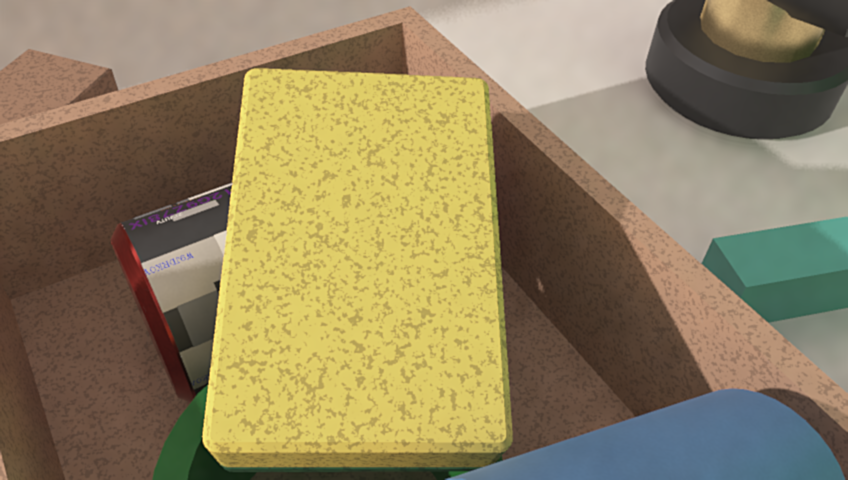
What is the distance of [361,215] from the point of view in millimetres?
202

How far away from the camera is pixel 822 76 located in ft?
1.197

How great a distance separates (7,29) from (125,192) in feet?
0.709

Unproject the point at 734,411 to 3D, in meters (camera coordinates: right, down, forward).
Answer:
(0.074, 0.041, 0.177)

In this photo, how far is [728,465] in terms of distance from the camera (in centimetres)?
15.8

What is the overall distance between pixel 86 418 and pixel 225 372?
114mm

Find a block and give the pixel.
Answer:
[785,268]

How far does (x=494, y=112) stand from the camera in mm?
275

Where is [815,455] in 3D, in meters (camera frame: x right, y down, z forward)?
(0.090, 0.050, 0.172)

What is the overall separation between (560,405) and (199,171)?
6.73 inches

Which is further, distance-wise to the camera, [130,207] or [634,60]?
[634,60]

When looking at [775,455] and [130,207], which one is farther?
[130,207]

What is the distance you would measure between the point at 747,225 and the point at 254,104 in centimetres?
23.7

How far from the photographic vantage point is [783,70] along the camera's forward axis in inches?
14.47

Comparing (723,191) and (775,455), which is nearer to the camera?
(775,455)

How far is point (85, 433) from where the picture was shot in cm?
25.8

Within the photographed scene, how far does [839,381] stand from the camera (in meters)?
0.286

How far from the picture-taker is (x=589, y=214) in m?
0.248
